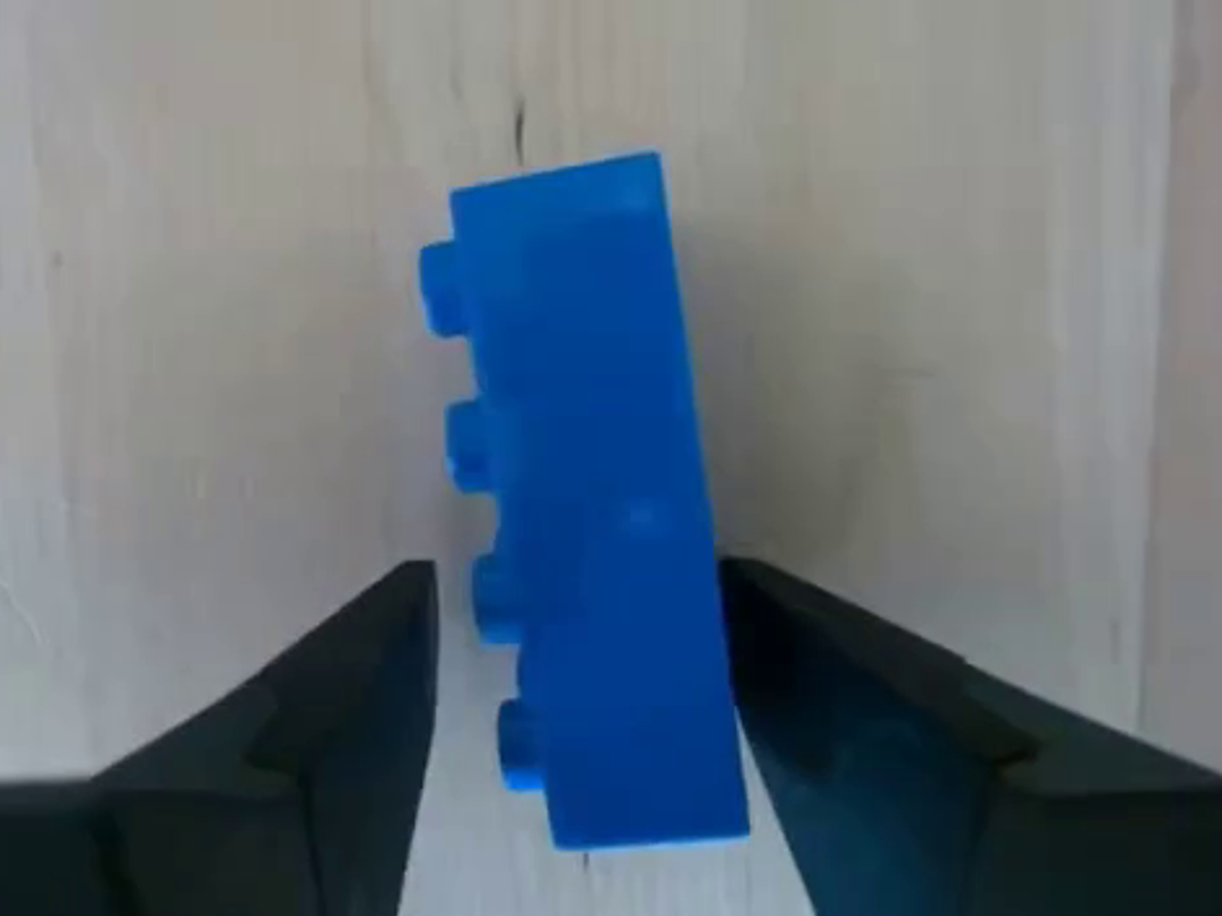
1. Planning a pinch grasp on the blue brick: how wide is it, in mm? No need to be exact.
19mm
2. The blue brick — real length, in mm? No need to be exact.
61mm
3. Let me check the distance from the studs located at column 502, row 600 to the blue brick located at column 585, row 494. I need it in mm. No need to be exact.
12mm
